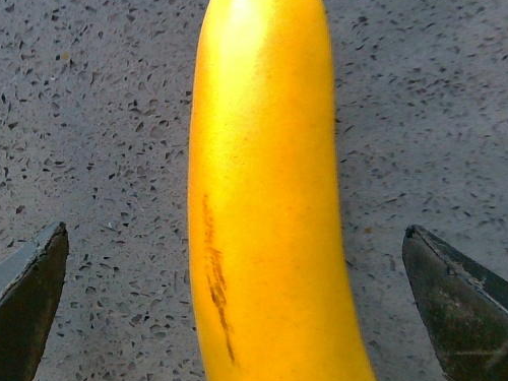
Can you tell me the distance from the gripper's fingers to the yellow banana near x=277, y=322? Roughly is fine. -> 1 inch
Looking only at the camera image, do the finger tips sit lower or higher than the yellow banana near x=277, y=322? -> higher
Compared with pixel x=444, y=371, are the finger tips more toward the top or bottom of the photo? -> top
